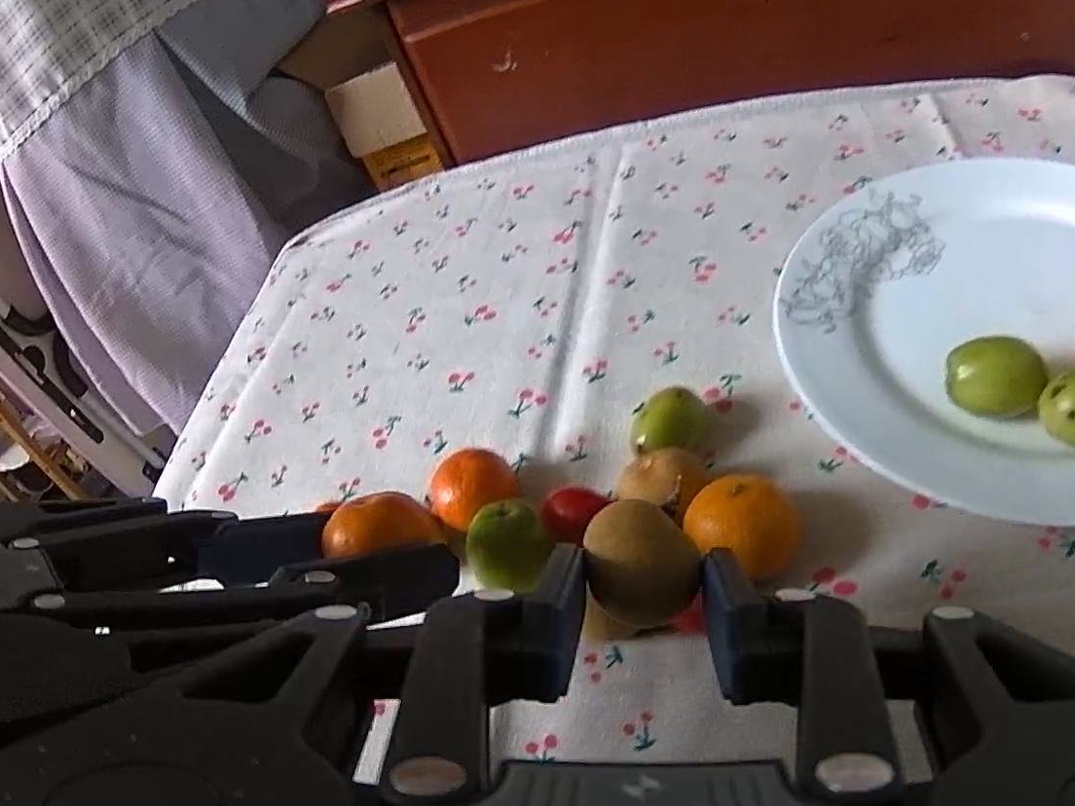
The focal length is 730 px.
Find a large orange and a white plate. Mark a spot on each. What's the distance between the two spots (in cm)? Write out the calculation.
Large orange: pixel (749, 518), depth ≈ 20.3 cm
White plate: pixel (933, 258), depth ≈ 28.6 cm
Gap in the image plane ≈ 13.1 cm
Depth gap = 28.6 - 20.3 = 8.3 cm
Distance = √(gap in the image plane² + depth gap²) = √(13.1² + 8.3²) = 15.5 cm
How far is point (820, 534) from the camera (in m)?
0.22
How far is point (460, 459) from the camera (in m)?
0.25
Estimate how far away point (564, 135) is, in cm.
44.0
